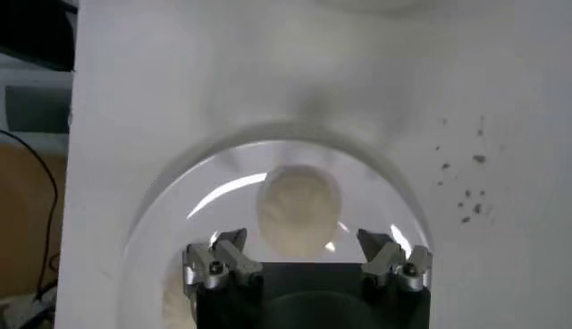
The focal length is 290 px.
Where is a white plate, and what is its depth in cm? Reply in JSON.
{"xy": [206, 206], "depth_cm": 29.9}
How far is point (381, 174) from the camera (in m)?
0.323
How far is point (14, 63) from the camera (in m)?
0.765
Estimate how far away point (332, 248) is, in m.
0.312
